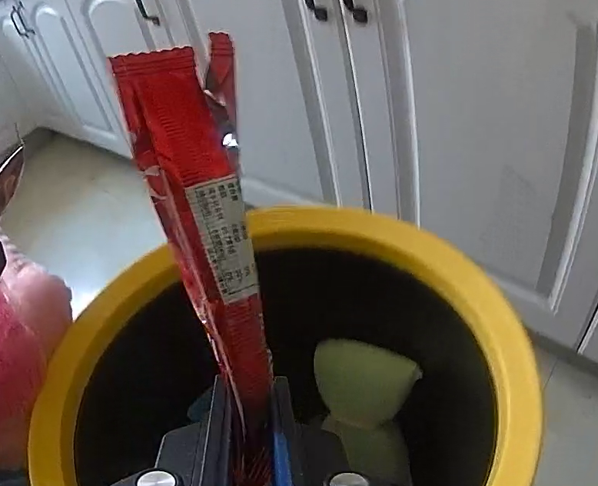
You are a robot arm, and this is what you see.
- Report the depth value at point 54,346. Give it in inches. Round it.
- 10 inches.
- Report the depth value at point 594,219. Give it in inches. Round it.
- 19 inches.
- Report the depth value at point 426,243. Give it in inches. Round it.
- 11 inches.
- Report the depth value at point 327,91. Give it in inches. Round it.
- 26 inches.
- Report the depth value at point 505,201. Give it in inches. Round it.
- 22 inches.
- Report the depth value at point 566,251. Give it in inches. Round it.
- 21 inches.
